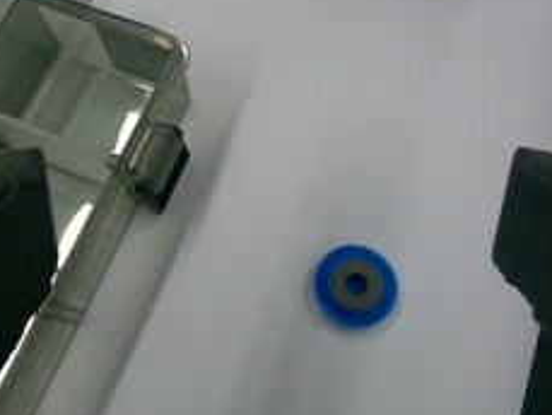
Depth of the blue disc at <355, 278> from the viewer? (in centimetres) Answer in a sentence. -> I'd estimate 18.6 cm.
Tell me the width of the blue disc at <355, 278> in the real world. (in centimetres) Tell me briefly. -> Approximately 2.9 cm.
